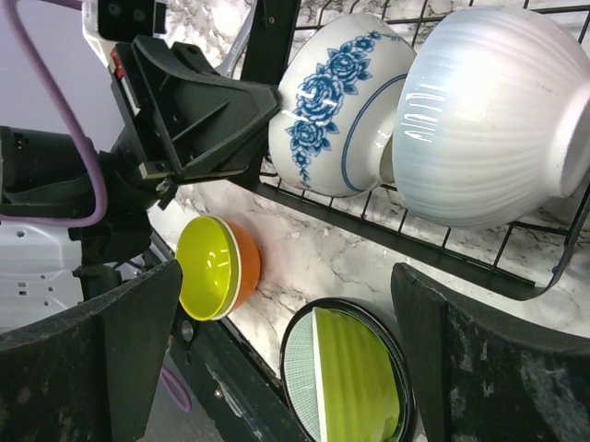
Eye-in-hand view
- Measured only along the gripper's pointing direction, how far away from the fingertips is the white ribbed bowl located at (489, 110)?
- 5.4 cm
- Is the white ribbed bowl located at (489, 110) leftward or rightward of the gripper?
- right
